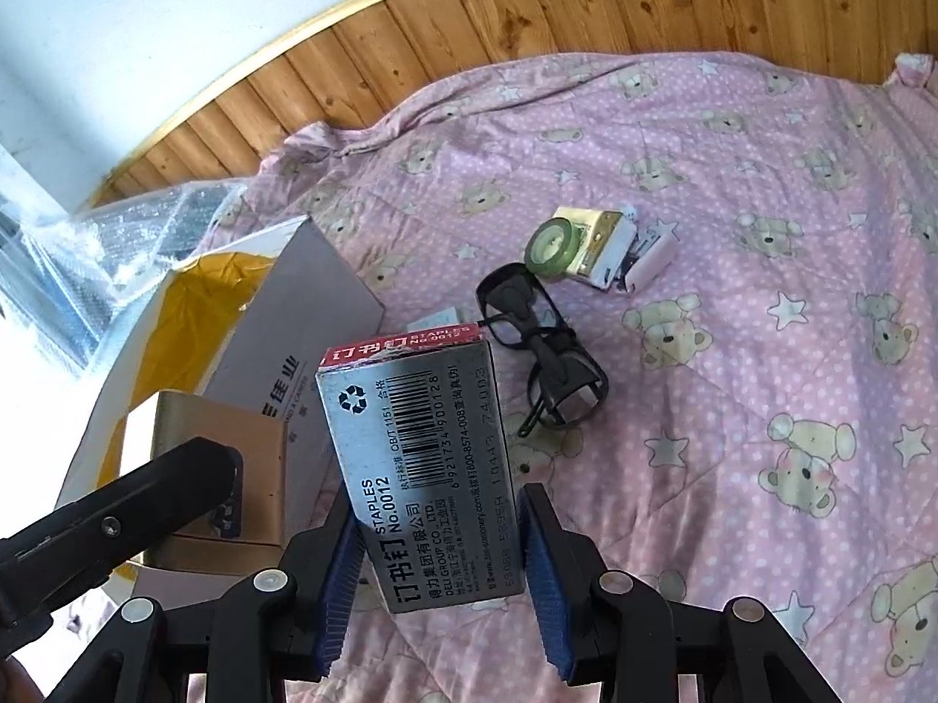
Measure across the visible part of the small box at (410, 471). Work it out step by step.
Physical size: about 3.7 cm
Edge pixels: (346, 483), (505, 455)
Size in the image = sqrt((505 - 346)^2 + (483 - 455)^2) = 161 px
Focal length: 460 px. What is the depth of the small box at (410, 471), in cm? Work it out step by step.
Depth = focal length * physical size / size in the image = 460 * 3.7 / 161 = 10.6 cm
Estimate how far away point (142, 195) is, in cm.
76.6
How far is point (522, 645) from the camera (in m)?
0.218
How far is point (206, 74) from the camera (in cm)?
58.0
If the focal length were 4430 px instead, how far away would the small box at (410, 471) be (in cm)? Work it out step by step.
Depth = focal length * physical size / size in the image = 4430 * 3.7 / 161 = 101.8 cm
